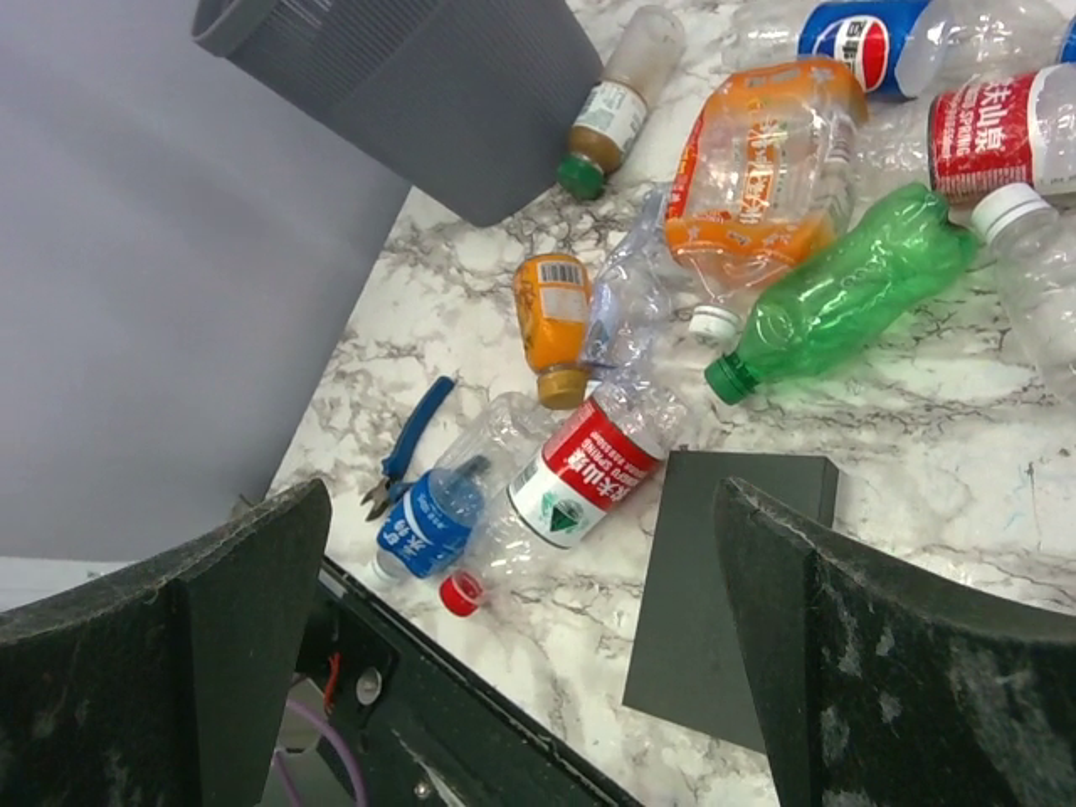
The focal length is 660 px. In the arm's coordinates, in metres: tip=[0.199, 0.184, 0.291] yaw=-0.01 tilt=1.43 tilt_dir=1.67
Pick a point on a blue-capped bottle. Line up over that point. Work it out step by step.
Blue-capped bottle: pixel (891, 42)
Spot straight below the gripper: (863, 653)
Error right in the image ≈ 0.117 m
Error up in the image ≈ 0.338 m
Image right, in the arm's axes = (cos(yaw), sin(yaw)) = (cos(-0.01), sin(-0.01)) = (1.000, -0.010)
Image up, in the arm's axes = (-sin(yaw), cos(yaw)) = (0.010, 1.000)
Move = error right * image right + error up * image up = 0.117 * (1.000, -0.010) + 0.338 * (0.010, 1.000) = (0.120, 0.337) m
Goal = tip + move = (0.199, 0.184) + (0.120, 0.337) = (0.319, 0.521) m
Length of the move = sqrt(0.120^2 + 0.337^2) = 0.358 m
Lined up before the move (within 0.02 m)? 0.358 >= 0.02, so no
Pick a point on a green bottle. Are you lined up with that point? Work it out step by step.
Green bottle: pixel (816, 318)
Spot straight below the gripper: (863, 653)
Error right in the image ≈ 0.030 m, after correcting for the viewing angle (in raw pixels, the point is left of the landing spot)
Error up in the image ≈ 0.168 m
Image right, in the arm's axes = (cos(yaw), sin(yaw)) = (cos(-0.01), sin(-0.01)) = (1.000, -0.010)
Image up, in the arm's axes = (-sin(yaw), cos(yaw)) = (0.010, 1.000)
Move = error right * image right + error up * image up = 0.030 * (1.000, -0.010) + 0.168 * (0.010, 1.000) = (0.032, 0.168) m
Goal = tip + move = (0.199, 0.184) + (0.032, 0.168) = (0.231, 0.352) m
Length of the move = sqrt(0.032^2 + 0.168^2) = 0.171 m
Lined up (within 0.02 m)? 0.171 >= 0.02, so no
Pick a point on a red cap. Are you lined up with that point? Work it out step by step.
Red cap: pixel (461, 592)
Spot straight below the gripper: (863, 653)
Error right in the image ≈ -0.253 m
Error up in the image ≈ 0.066 m
Image right, in the arm's axes = (cos(yaw), sin(yaw)) = (cos(-0.01), sin(-0.01)) = (1.000, -0.010)
Image up, in the arm's axes = (-sin(yaw), cos(yaw)) = (0.010, 1.000)
Move = error right * image right + error up * image up = -0.253 * (1.000, -0.010) + 0.066 * (0.010, 1.000) = (-0.252, 0.069) m
Goal = tip + move = (0.199, 0.184) + (-0.252, 0.069) = (-0.053, 0.253) m
Length of the move = sqrt((-0.252)^2 + 0.069^2) = 0.261 m
Lined up (within 0.02 m)? 0.261 >= 0.02, so no
